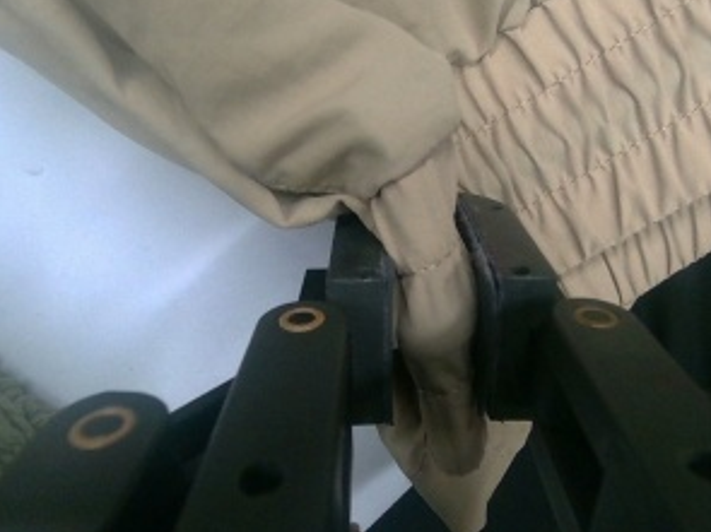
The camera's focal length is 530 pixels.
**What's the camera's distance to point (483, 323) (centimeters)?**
8.7 cm

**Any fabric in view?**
Yes

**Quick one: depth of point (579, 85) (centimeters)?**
12.3 cm

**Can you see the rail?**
No

